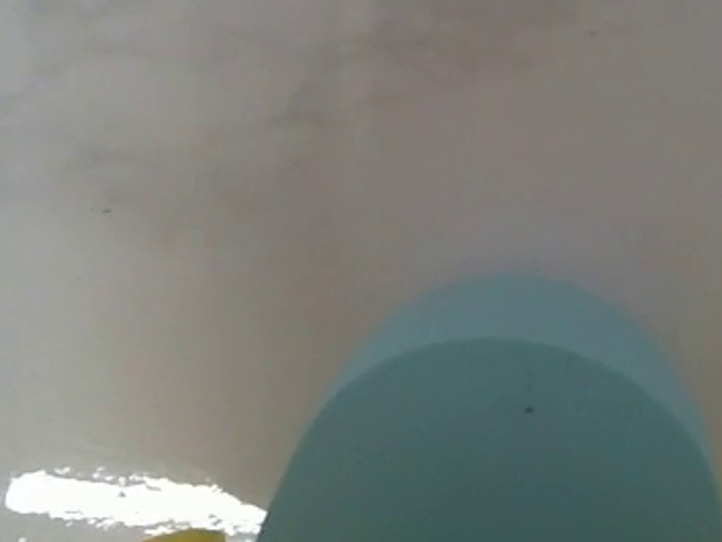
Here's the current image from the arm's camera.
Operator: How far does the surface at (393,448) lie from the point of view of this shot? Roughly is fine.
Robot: 7 cm
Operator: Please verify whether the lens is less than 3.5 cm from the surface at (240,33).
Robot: no
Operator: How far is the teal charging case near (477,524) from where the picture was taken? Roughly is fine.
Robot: 7 cm
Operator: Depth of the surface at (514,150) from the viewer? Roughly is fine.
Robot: 8 cm
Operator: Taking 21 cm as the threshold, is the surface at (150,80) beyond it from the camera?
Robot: no
